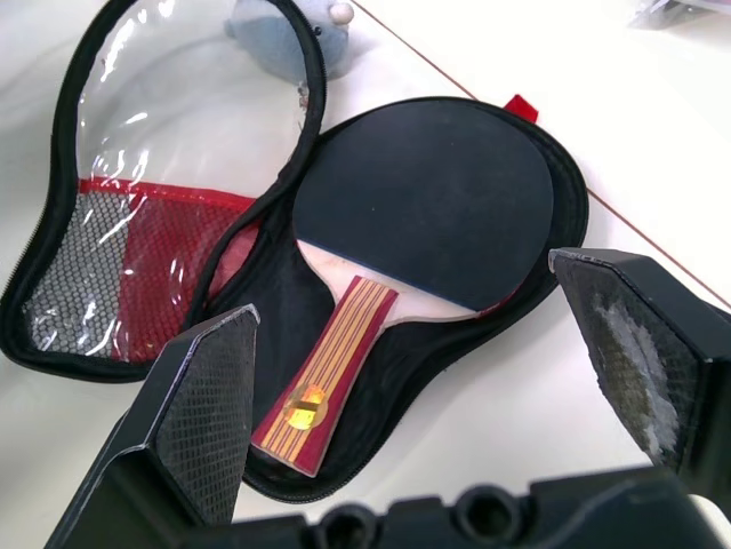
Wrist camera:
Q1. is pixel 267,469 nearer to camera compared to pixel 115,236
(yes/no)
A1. yes

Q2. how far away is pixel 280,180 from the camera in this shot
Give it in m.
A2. 0.266 m

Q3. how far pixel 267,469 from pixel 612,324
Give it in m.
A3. 0.161 m

